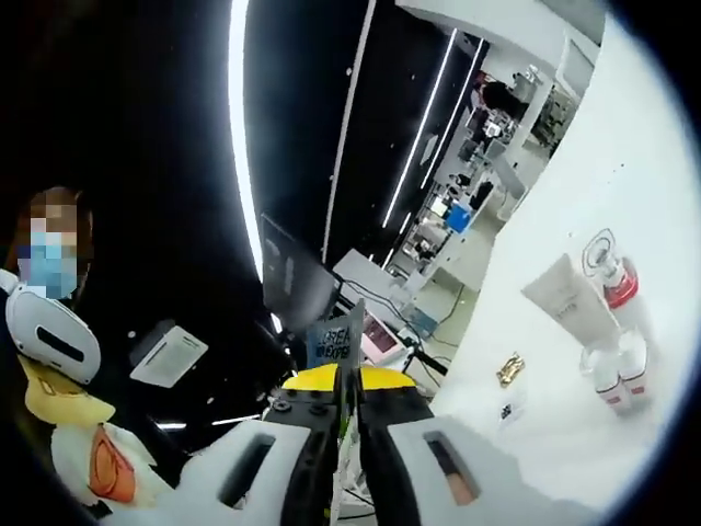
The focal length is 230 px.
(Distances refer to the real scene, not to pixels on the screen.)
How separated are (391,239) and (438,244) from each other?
4.670 feet

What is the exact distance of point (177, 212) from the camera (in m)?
1.733

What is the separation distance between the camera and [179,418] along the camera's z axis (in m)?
2.977

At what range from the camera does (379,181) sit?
4.562 metres

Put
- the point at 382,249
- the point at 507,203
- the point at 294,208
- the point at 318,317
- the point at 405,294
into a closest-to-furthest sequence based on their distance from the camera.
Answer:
1. the point at 318,317
2. the point at 507,203
3. the point at 294,208
4. the point at 405,294
5. the point at 382,249

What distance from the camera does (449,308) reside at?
3.601m

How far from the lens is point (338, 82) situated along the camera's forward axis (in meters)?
2.109

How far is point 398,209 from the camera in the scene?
589.4 centimetres

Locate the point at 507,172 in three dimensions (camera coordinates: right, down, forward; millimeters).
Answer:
(1410, -803, 1569)

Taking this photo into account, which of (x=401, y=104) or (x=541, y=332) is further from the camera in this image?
(x=401, y=104)

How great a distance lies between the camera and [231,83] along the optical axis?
1081mm

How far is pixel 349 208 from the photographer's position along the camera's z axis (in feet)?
14.403

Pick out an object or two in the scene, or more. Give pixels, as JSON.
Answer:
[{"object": "products", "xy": [600, 318]}]

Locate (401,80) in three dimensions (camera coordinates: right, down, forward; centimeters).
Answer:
(88.3, -300.5, 284.7)

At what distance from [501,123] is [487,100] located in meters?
0.977

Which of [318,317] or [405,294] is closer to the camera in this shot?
[318,317]

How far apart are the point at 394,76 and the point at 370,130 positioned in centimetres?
105.4

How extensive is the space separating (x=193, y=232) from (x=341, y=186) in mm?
2470
